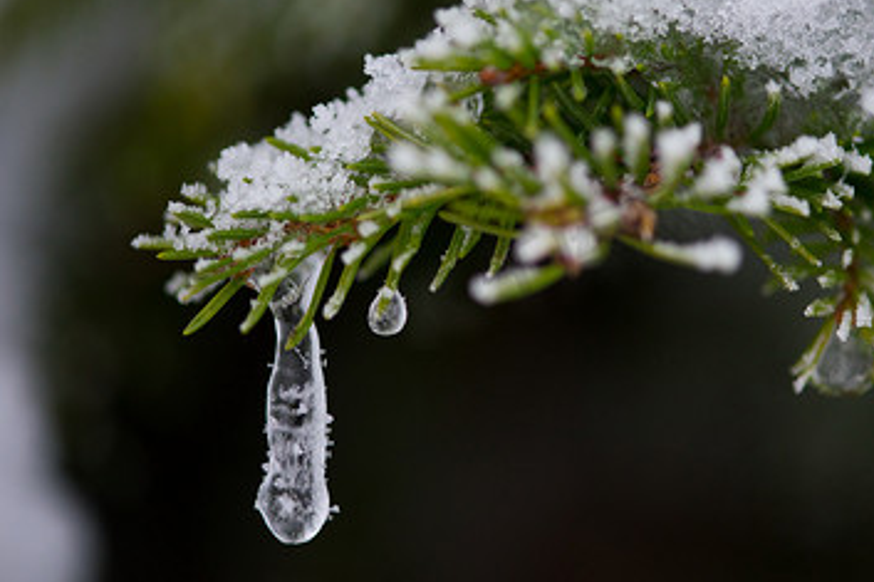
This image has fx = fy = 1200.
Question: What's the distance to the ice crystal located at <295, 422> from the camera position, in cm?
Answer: About 17.4cm.

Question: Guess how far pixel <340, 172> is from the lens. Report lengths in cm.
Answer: About 15.5cm.

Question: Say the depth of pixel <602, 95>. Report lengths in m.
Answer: Pixel <602, 95> sits about 0.147m away.

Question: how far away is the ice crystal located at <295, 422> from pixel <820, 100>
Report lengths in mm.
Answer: About 87mm, straight-line.

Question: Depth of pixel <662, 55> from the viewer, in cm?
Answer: Somewhere near 14.6cm.

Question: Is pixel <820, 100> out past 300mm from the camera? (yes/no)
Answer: No.

